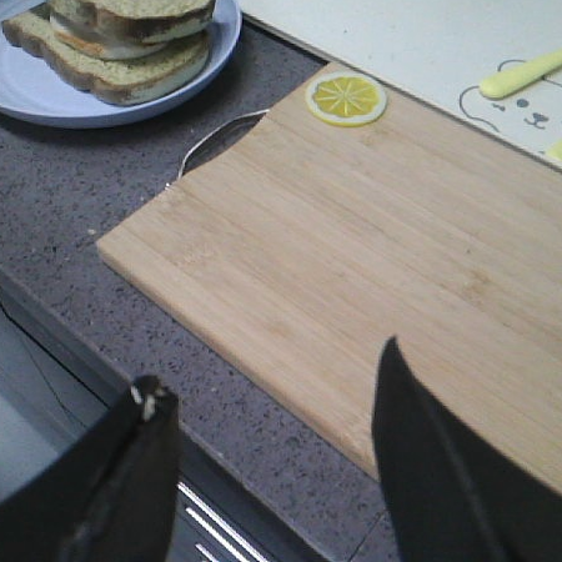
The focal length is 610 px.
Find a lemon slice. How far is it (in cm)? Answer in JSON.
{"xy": [347, 99], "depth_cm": 43.9}
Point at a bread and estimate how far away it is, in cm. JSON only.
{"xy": [140, 80], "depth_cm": 44.6}
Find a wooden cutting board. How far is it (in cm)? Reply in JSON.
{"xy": [322, 240], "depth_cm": 36.7}
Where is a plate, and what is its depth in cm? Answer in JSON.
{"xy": [11, 81], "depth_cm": 47.4}
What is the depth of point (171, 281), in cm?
34.8
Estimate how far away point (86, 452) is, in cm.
8.4
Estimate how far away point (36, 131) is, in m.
0.45
